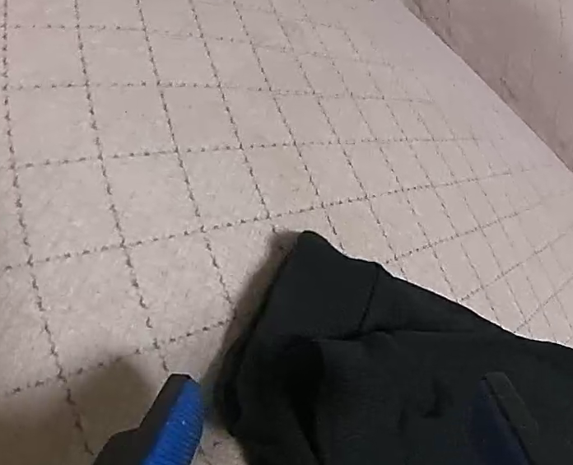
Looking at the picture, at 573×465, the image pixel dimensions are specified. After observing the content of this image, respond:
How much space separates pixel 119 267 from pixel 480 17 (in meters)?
0.51

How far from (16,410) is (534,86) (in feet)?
1.99

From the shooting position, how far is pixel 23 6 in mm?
181

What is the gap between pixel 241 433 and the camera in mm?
150

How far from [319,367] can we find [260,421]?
1.12 inches

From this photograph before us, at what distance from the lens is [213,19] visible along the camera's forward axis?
256mm

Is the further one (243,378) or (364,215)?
(364,215)

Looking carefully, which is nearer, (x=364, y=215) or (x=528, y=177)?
(x=364, y=215)

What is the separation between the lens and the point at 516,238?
0.35 metres

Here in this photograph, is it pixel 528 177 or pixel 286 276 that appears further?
pixel 528 177

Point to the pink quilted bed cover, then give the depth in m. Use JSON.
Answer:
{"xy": [13, 108], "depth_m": 0.158}

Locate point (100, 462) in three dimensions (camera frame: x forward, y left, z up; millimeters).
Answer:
(81, 35, -41)

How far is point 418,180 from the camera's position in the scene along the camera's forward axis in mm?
300

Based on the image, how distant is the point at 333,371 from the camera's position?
0.543ft

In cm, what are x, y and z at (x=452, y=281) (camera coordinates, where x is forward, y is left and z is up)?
(26.8, -9.1, -2.7)

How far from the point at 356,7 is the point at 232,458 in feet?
1.19

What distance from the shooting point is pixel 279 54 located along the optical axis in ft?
0.91

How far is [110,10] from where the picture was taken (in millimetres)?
211
